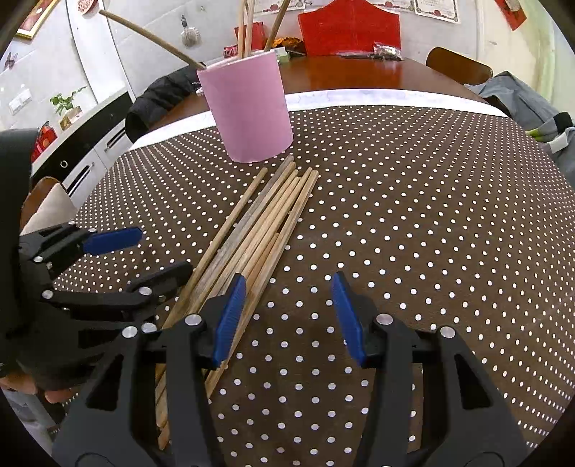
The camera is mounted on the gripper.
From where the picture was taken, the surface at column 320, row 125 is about 252 millimetres away.
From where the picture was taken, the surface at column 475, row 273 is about 104 millimetres away.
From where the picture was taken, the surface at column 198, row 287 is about 141 millimetres away.
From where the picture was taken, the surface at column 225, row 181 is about 210 millimetres away.
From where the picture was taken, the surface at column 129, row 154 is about 345 millimetres away.
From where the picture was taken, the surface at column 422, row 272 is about 116 millimetres away.
